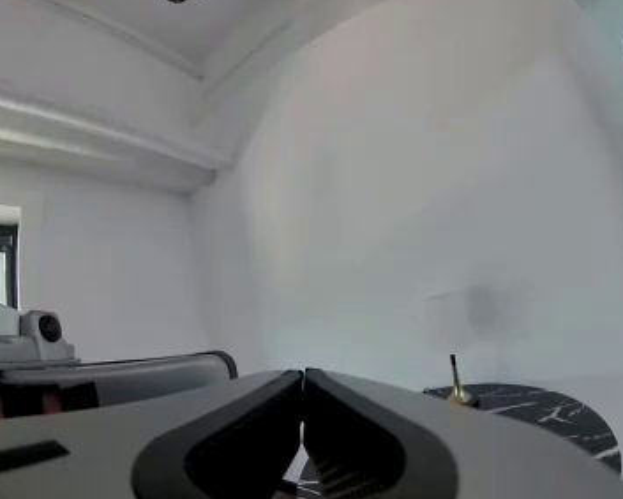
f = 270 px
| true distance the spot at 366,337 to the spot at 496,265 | 59.8 centimetres. |
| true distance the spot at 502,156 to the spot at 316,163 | 79.2 centimetres. |
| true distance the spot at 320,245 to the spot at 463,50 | 106.7 centimetres. |
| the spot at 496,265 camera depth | 84.7 centimetres. |
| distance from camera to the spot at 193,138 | 182.1 centimetres. |
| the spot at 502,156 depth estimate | 82.7 centimetres. |
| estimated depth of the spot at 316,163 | 123.6 centimetres. |
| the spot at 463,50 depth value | 86.1 centimetres. |
